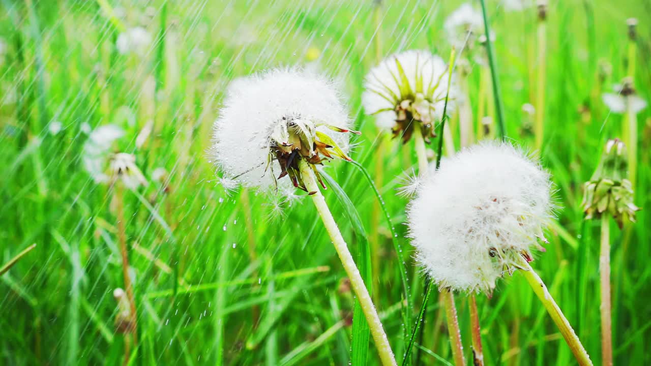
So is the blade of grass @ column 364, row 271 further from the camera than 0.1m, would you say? Yes.
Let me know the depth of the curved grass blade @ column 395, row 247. 0.197m.
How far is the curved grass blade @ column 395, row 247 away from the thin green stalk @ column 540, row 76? 0.199m.
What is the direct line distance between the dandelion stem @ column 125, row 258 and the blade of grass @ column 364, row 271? 0.138m.
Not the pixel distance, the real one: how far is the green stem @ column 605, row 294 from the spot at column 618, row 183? 0.040m.
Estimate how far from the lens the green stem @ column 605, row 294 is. 0.217m.
